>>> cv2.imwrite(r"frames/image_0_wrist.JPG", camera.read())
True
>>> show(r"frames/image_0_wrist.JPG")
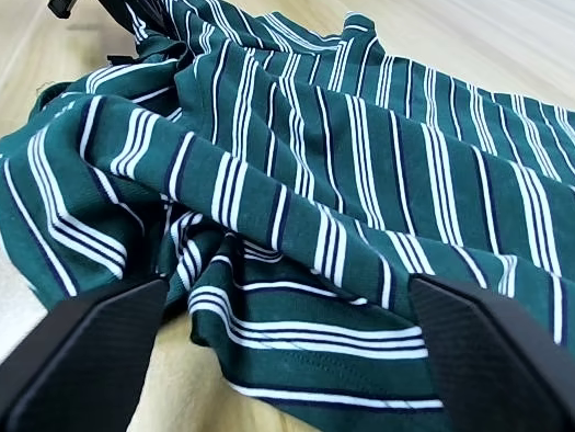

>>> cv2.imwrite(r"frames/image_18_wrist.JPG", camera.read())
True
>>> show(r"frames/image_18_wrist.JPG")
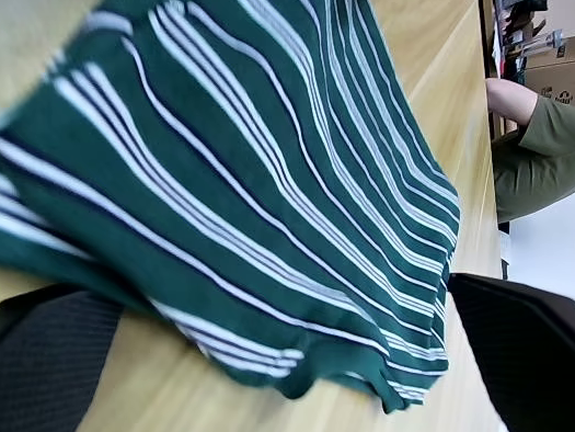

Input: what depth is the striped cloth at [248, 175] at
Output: Approx. 128 millimetres
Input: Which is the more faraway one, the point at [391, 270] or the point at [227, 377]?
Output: The point at [391, 270]
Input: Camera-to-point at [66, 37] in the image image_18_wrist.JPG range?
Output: Approx. 92 millimetres
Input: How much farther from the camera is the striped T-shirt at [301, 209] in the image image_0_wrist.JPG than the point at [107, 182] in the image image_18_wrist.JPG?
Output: 25 millimetres
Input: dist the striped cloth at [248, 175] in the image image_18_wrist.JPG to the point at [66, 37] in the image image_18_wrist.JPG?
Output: Approx. 64 millimetres
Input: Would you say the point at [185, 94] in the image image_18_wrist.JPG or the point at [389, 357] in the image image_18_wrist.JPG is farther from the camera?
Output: The point at [389, 357] in the image image_18_wrist.JPG
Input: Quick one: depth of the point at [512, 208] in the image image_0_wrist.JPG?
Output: Approx. 155 millimetres
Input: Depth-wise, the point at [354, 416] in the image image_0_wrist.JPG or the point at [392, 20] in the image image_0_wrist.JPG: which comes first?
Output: The point at [354, 416] in the image image_0_wrist.JPG
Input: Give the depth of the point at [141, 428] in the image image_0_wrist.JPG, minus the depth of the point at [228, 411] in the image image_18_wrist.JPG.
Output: -20 millimetres
